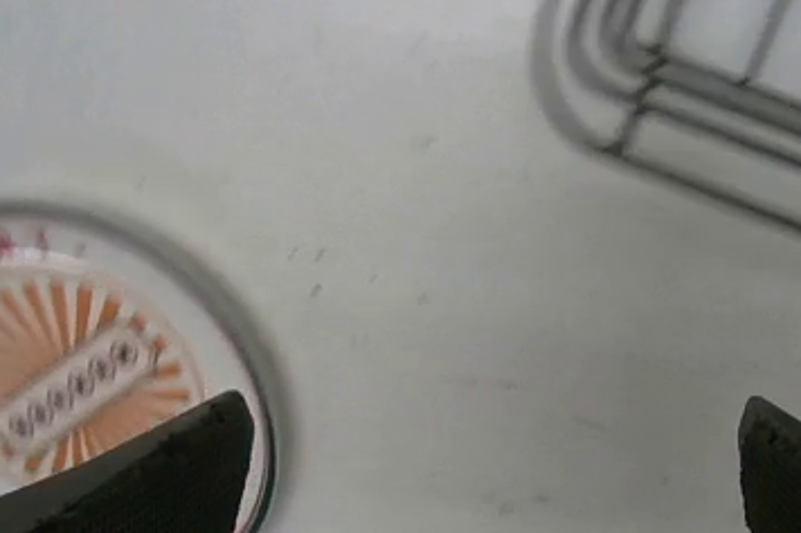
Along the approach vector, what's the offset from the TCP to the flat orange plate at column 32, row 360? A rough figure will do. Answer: Something like 13 cm.
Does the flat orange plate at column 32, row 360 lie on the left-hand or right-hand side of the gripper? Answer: Left!
